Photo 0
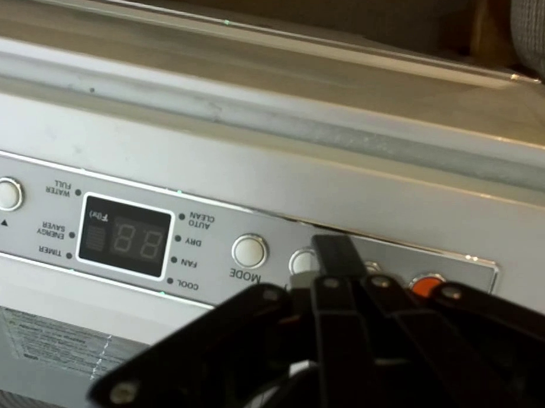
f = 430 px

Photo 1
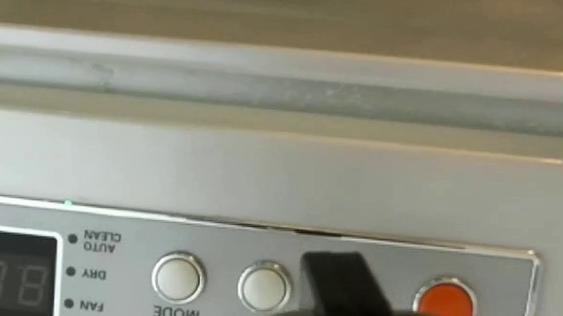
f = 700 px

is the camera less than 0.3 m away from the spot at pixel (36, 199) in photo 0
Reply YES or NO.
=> YES
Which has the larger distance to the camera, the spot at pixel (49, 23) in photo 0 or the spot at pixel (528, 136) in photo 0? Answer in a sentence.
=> Between the spot at pixel (49, 23) in photo 0 and the spot at pixel (528, 136) in photo 0, the more distant from the lens is the spot at pixel (49, 23) in photo 0.
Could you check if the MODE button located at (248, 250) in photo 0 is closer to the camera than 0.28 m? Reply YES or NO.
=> YES
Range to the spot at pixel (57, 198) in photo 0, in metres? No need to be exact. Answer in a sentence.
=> Along the camera's viewing axis, the spot at pixel (57, 198) in photo 0 is 0.19 m out.
